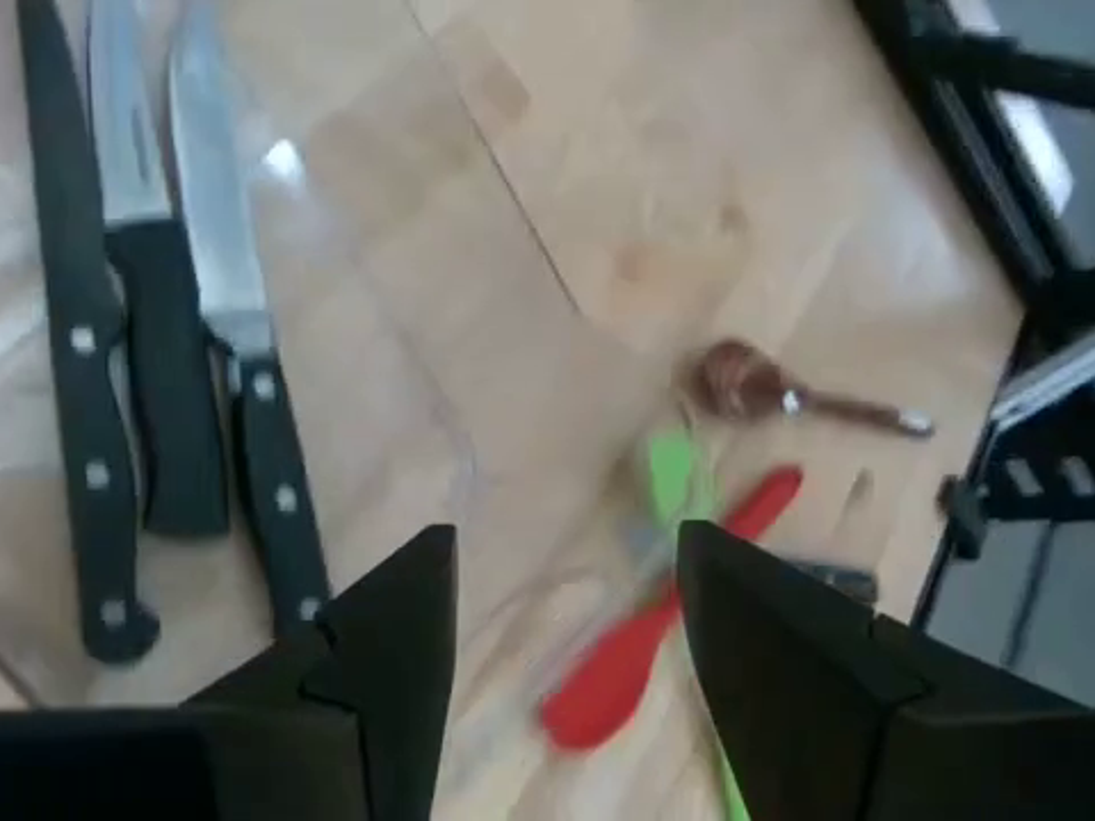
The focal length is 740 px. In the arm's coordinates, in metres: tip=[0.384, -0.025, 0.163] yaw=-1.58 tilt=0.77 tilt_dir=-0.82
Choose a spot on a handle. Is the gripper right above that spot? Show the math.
Handle: at (185, 500)
Going straight down, the gripper lands at: (263, 541)
Error right in the image ≈ -0.023 m
Error up in the image ≈ 0.012 m
Image right, in the arm's axes = (cos(yaw), sin(yaw)) = (cos(-1.58), sin(-1.58)) = (-0.009, -1.000)
Image up, in the arm's axes = (-sin(yaw), cos(yaw)) = (1.000, -0.009)
Move = error right × image right + error up × image up = -0.023 × (-0.009, -1.000) + 0.012 × (1.000, -0.009) = (0.012, 0.023) m
Goal = tip + move = (0.384, -0.025) + (0.012, 0.023) = (0.396, -0.002) m
Length of the move = √(0.012² + 0.023²) = 0.026 m
Lined up (within 0.02 m)? 0.026 ≥ 0.02, so no
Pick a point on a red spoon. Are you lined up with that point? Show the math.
Red spoon: at (587, 708)
Going straight down, the gripper lands at: (263, 541)
Error right in the image ≈ 0.127 m
Error up in the image ≈ -0.064 m
Image right, in the arm's axes = (cos(yaw), sin(yaw)) = (cos(-1.58), sin(-1.58)) = (-0.009, -1.000)
Image up, in the arm's axes = (-sin(yaw), cos(yaw)) = (1.000, -0.009)
Move = error right × image right + error up × image up = 0.127 × (-0.009, -1.000) + (-0.064) × (1.000, -0.009) = (-0.065, -0.126) m
Goal = tip + move = (0.384, -0.025) + (-0.065, -0.126) = (0.319, -0.151) m
Length of the move = √((-0.065)² + (-0.126)²) = 0.142 m
Lined up (within 0.02 m)? 0.142 ≥ 0.02, so no
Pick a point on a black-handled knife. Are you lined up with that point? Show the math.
Black-handled knife: at (85, 311)
Going straight down, the gripper lands at: (263, 541)
Error right in the image ≈ -0.053 m
Error up in the image ≈ 0.065 m
Image right, in the arm's axes = (cos(yaw), sin(yaw)) = (cos(-1.58), sin(-1.58)) = (-0.009, -1.000)
Image up, in the arm's axes = (-sin(yaw), cos(yaw)) = (1.000, -0.009)
Move = error right × image right + error up × image up = -0.053 × (-0.009, -1.000) + 0.065 × (1.000, -0.009) = (0.065, 0.052) m
Goal = tip + move = (0.384, -0.025) + (0.065, 0.052) = (0.449, 0.027) m
Length of the move = √(0.065² + 0.052²) = 0.083 m
Lined up (within 0.02 m)? 0.083 ≥ 0.02, so no
